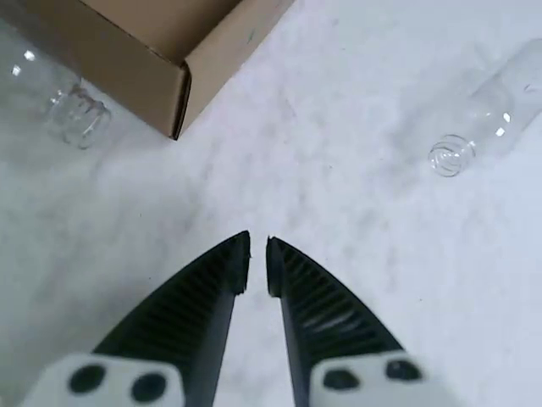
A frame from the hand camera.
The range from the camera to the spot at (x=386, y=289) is 18.5 centimetres.
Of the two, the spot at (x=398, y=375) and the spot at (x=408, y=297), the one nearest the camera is the spot at (x=398, y=375).
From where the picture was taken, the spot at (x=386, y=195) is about 20.2 centimetres away.
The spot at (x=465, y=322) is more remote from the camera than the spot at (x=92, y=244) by 4.6 centimetres.
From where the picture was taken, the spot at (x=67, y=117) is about 15.9 centimetres away.
